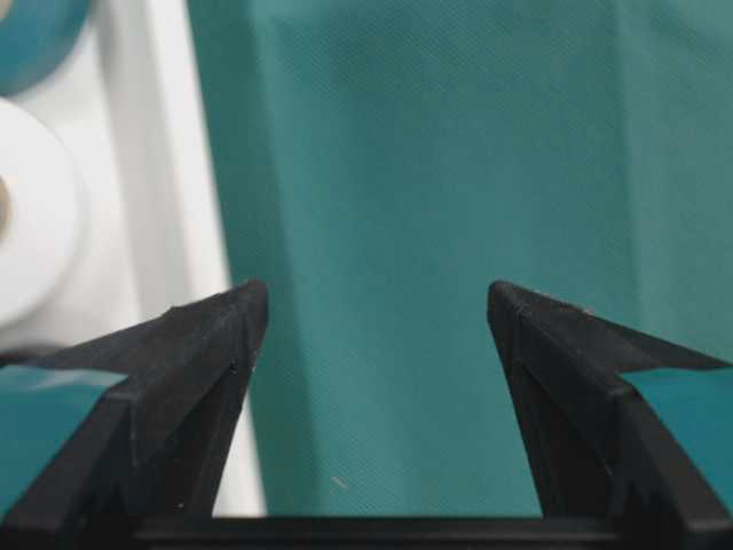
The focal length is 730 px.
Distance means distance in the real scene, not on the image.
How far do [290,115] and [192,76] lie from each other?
0.142ft

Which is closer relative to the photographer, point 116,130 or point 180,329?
point 180,329

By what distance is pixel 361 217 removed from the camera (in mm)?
237

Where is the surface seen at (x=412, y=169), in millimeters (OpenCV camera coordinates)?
(19, -33, 235)

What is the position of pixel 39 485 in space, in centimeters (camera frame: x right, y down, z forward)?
(-3.9, 2.7, 9.0)

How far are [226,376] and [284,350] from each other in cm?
9.0

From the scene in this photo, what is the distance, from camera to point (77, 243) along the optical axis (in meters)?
0.228

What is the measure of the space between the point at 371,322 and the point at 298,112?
0.237 ft

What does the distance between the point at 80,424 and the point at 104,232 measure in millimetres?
161

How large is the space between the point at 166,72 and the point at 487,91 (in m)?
0.099

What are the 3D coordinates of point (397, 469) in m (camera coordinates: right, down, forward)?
(0.015, 0.066, 0.241)

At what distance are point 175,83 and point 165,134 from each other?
0.048 ft

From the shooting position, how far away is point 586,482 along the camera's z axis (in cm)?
12.5

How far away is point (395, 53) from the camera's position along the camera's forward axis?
233 millimetres

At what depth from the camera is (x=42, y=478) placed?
0.090 metres

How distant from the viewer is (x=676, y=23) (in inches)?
8.93

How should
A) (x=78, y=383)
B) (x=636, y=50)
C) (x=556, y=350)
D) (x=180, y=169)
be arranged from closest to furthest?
(x=78, y=383) → (x=556, y=350) → (x=180, y=169) → (x=636, y=50)

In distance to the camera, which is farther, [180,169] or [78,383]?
[180,169]

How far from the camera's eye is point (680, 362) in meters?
0.105

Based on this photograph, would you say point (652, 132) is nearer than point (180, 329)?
No

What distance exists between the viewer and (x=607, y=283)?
0.234m

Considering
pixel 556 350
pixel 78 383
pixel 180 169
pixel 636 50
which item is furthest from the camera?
pixel 636 50

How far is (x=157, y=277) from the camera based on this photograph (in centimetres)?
24.0
